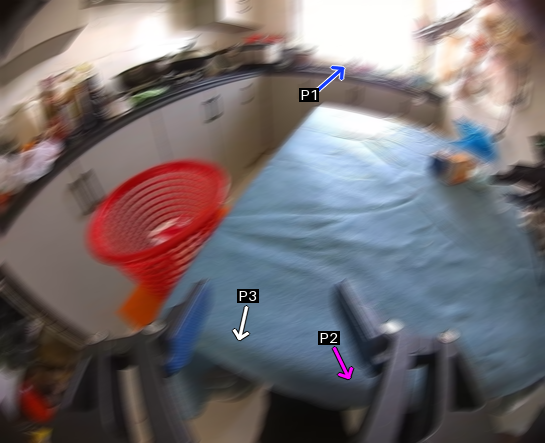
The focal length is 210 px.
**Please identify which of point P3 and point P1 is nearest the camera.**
Point P3.

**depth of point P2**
107 millimeters.

